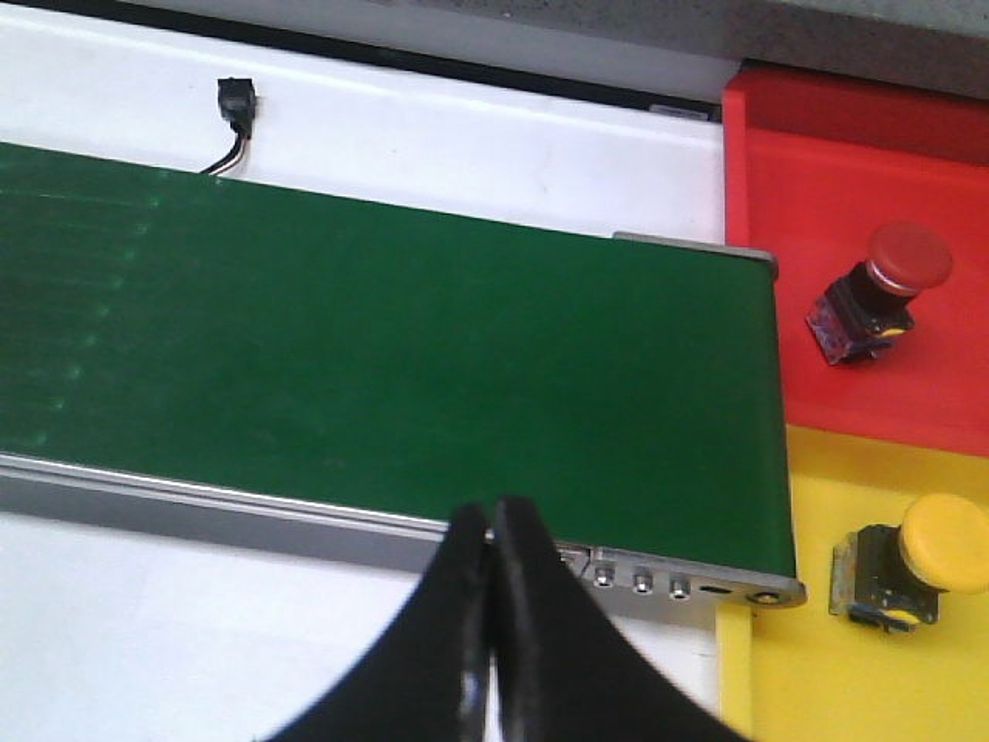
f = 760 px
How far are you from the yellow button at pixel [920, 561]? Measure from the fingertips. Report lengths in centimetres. ~23.1cm
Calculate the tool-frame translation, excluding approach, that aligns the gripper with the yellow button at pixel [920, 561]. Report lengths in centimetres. Right 15.4cm, then down 10.0cm
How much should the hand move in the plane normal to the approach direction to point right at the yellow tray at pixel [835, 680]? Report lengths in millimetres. Right 143mm, then down 175mm
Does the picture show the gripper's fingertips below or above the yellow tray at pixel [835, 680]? Above
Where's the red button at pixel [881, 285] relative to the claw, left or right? Right
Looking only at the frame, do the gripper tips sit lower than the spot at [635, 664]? No
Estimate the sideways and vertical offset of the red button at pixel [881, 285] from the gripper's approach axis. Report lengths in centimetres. Right 18.0cm, then down 2.6cm
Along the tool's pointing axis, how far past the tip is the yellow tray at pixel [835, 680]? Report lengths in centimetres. ~16.0cm
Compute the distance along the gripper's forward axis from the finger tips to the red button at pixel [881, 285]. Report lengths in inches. ~10.0in
